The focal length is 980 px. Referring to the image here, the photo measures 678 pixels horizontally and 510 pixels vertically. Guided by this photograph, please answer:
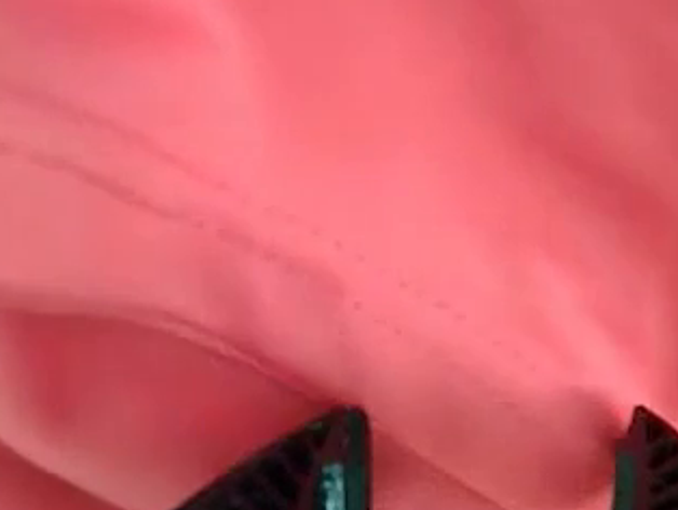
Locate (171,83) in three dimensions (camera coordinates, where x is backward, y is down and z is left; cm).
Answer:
(-12.9, -2.2, 2.1)

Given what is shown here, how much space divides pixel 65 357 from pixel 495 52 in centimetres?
7.3

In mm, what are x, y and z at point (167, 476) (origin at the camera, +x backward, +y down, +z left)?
(-143, 32, 25)

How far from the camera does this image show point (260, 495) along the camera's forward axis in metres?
0.113

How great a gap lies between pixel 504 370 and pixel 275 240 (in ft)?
0.120

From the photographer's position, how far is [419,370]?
0.449 feet

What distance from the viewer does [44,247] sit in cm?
13.6

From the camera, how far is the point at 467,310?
0.438ft

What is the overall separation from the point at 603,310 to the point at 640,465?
0.089 ft

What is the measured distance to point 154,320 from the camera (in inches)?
5.52

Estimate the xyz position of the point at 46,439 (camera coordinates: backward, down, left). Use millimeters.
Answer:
(-144, 27, 42)

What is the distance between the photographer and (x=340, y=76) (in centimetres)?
12.7

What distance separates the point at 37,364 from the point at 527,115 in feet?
0.251

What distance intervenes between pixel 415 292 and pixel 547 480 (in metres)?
0.035

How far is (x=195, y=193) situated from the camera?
132mm

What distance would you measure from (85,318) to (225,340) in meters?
0.021

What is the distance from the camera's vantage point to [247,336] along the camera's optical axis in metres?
0.139

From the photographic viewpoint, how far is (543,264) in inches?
5.20
